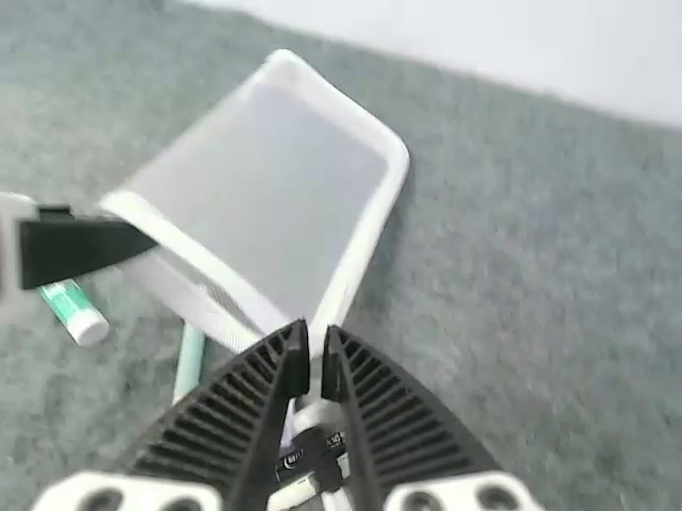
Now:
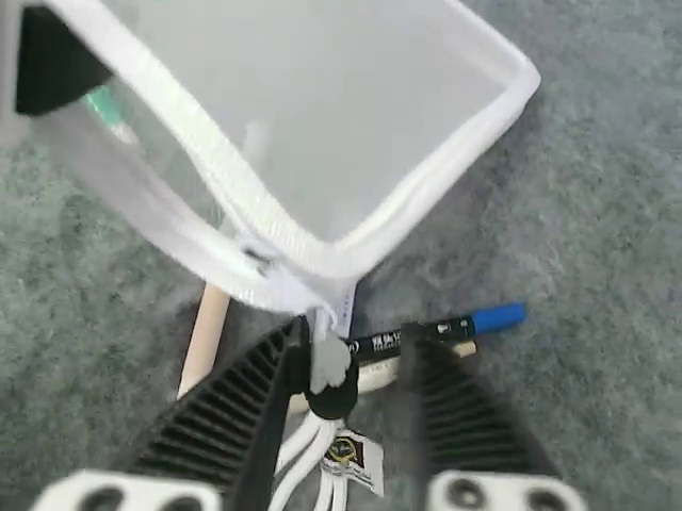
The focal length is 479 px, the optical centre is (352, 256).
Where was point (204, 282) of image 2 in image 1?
hidden
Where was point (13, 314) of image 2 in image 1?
[3, 490]
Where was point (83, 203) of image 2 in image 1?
[62, 379]
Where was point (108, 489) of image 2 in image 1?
on the gripper
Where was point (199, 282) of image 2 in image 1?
hidden
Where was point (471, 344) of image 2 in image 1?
hidden
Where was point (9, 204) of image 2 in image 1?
out of view
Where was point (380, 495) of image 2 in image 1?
out of view
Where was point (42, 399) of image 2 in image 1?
out of view
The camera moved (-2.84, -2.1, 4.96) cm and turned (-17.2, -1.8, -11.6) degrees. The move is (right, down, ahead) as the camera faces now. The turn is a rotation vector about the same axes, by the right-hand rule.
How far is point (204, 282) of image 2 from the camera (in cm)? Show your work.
Same point in image 1: hidden, so can't triangulate
Estimated depth ≈ 22.5 cm
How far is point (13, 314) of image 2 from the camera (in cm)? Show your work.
Same point in image 1: (3, 490)
Lens distortion: small
Without the rotation = (3, 490) rotated by (17.2, 1.8, 11.6) degrees = (27, 264)
Parallax in y = 264 - 314 = -50 px
Pixels from centre = 264 - 256 = 8 px
Depth = (focal length * move down - pixels from centre * move ahead) / parallax = (479 * (-2.1) - 8 * 4.96) / (-50) = (-1005.9 - 39.68) / (-50) = -1045.58 / (-50) = 20.9 cm
